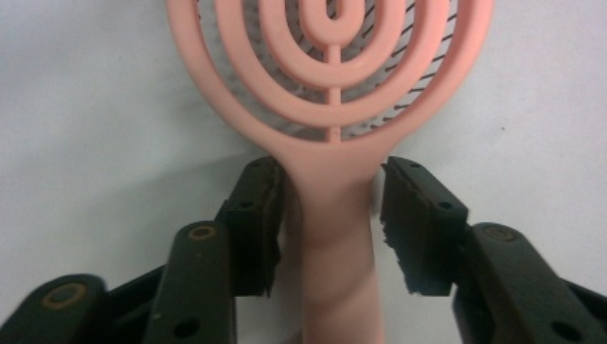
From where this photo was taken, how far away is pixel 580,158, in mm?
117 millimetres
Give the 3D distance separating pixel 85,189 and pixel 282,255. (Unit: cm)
7.0 centimetres
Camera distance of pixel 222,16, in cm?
6.3 centimetres
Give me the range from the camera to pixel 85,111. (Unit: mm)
98 millimetres
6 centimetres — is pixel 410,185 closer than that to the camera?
nope
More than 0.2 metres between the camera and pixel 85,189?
nope
